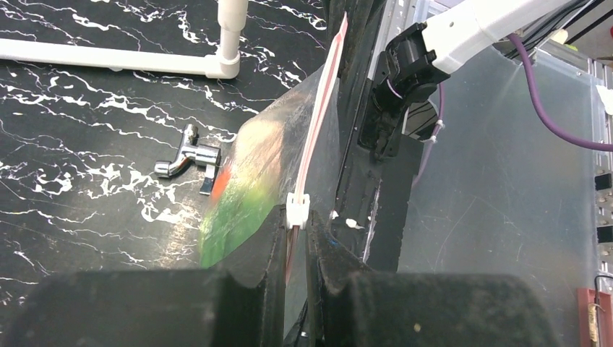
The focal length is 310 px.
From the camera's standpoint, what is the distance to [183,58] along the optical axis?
457 millimetres

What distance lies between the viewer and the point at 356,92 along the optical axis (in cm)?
54.6

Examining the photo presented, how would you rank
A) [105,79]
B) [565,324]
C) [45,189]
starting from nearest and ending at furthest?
[45,189] < [105,79] < [565,324]

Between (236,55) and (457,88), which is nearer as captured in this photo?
(236,55)

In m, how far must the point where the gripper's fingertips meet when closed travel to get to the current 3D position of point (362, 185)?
0.362

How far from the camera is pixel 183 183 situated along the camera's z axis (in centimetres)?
43.2

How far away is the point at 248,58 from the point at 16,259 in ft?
1.346

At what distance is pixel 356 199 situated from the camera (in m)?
0.488

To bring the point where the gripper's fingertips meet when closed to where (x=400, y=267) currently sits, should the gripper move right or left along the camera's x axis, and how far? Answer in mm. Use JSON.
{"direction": "right", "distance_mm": 153}

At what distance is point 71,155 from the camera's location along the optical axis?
0.408 metres

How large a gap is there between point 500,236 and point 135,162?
0.589 m

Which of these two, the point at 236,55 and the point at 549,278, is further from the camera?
the point at 549,278

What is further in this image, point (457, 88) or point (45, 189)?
point (457, 88)

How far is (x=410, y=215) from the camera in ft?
1.638

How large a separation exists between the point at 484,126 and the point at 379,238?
0.321 metres

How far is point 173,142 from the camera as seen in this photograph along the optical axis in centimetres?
44.5

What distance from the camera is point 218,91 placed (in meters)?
0.484

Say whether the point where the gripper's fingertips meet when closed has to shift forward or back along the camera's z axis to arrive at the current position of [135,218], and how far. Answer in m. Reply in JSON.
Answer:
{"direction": "forward", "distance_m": 0.255}

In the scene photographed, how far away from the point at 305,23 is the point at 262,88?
6.40 inches

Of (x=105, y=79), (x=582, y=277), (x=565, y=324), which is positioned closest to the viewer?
(x=105, y=79)

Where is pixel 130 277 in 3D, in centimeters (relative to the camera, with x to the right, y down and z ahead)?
(-1.8, 1.1, 3.3)

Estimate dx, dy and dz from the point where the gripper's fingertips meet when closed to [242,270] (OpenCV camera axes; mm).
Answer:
(-12, 5, -74)

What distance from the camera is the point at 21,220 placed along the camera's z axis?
37.4 cm

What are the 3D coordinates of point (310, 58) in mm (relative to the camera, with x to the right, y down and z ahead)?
(17, -206, 543)

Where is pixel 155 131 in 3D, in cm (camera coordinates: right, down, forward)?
(-20.6, -6.3, 44.3)

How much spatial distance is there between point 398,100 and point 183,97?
0.328m

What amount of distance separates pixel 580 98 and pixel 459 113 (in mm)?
336
